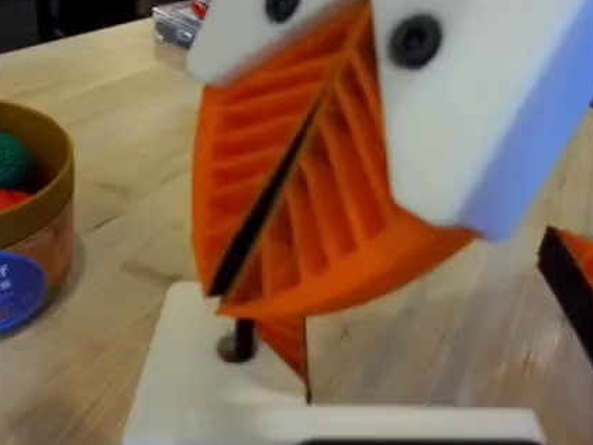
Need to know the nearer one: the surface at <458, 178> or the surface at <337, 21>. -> The surface at <458, 178>
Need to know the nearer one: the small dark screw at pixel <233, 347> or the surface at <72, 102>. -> The small dark screw at pixel <233, 347>
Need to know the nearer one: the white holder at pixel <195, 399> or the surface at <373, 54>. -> The white holder at pixel <195, 399>
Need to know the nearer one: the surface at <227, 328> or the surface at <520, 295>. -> The surface at <227, 328>
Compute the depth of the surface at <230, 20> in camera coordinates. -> About 14.2 cm
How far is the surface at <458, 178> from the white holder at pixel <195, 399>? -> About 6.3 cm
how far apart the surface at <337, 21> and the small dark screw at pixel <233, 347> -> About 8.1 cm
